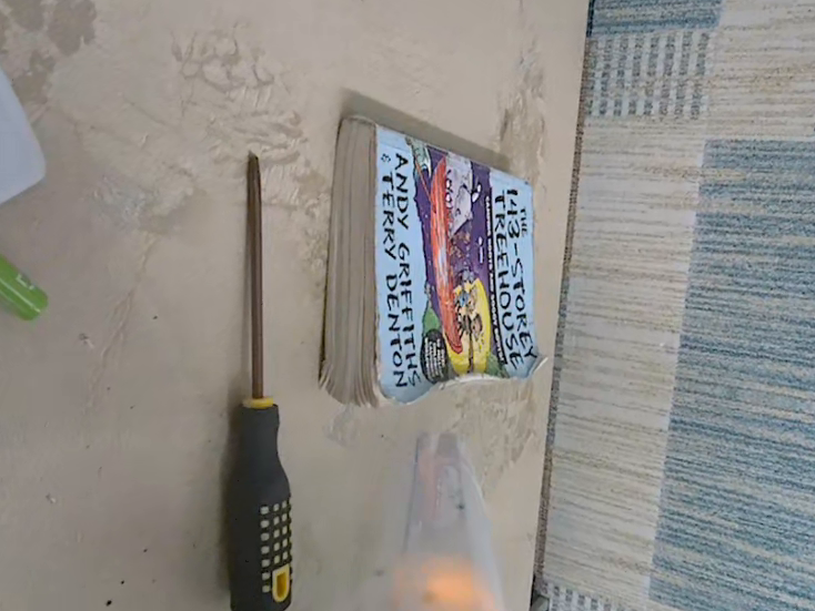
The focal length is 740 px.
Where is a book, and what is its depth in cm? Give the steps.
Pixel: (433, 217)
Edge pixels: (429, 390), (444, 148)
Span in pixels = √((444 - 429)² + (390 - 148)²) = 242 px
Real span ≈ 12.6 cm
Depth = focal length × real span / span in pixels = 740 × 12.6 / 242 = 38.5 cm
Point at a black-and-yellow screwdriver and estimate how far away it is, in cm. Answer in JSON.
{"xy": [262, 546], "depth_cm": 32.7}
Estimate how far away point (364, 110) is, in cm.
38.2
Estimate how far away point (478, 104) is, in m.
0.481
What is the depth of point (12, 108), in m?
0.225
